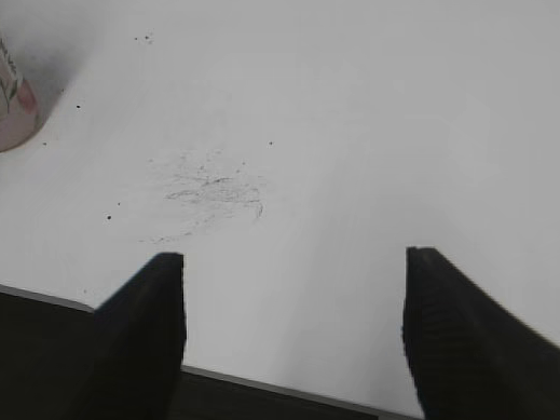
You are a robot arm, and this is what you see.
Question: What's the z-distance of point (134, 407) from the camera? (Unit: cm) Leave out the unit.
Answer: 8.9

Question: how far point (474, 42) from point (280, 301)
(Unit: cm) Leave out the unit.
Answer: 32.4

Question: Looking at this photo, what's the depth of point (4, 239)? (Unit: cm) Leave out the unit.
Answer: 38.4

